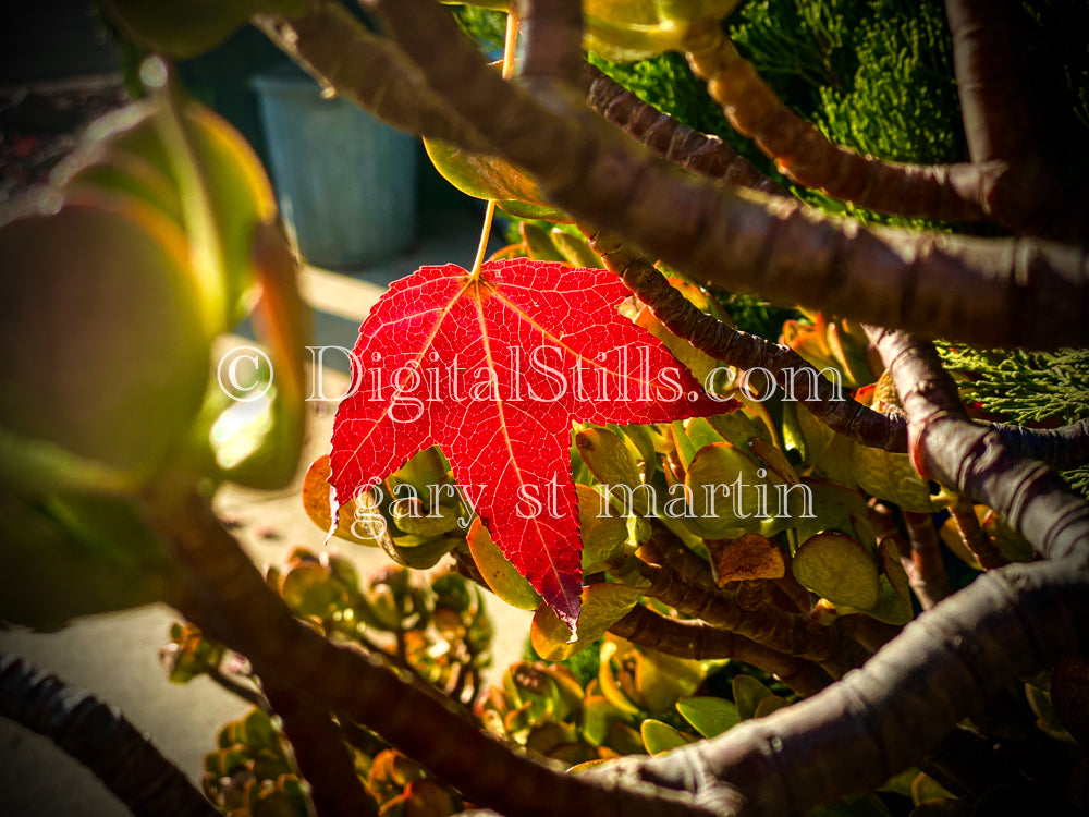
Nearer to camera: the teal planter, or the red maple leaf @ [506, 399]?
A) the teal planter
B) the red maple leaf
B)
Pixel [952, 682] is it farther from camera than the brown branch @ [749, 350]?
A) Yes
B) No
B)
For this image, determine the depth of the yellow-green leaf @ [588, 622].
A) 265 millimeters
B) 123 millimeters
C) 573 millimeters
A)
